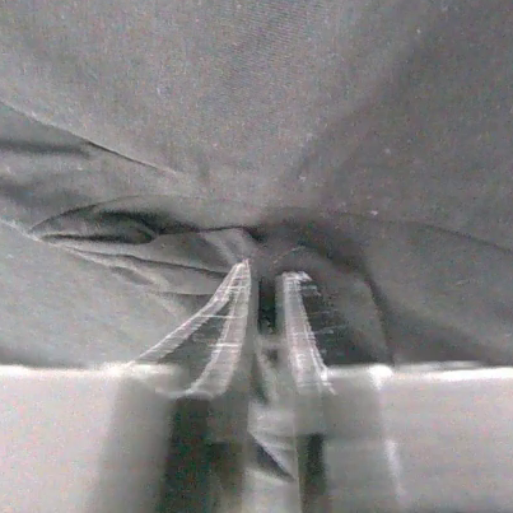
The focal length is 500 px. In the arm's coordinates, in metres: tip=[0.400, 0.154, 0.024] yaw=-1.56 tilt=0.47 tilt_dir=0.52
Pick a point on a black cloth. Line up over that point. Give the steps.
Black cloth: at (414, 105)
Going straight down, the gripper lands at: (275, 263)
Offset right in the picture ~ 0.037 m
Offset up in the picture ~ 0.053 m
Picture right, in the arm's axes = (cos(yaw), sin(yaw)) = (cos(-1.56), sin(-1.56)) = (0.011, -1.000)
Picture up, in the arm's axes = (-sin(yaw), cos(yaw)) = (1.000, 0.011)
Move = offset right * picture right + offset up * picture up = 0.037 * (0.011, -1.000) + 0.053 * (1.000, 0.011) = (0.053, -0.036) m
Goal = tip + move = (0.400, 0.154) + (0.053, -0.036) = (0.453, 0.118) m
Length of the move = sqrt(0.053**2 + (-0.036)**2) = 0.064 m
Lined up before moving (within 0.02 m)? 0.064 >= 0.02, so no
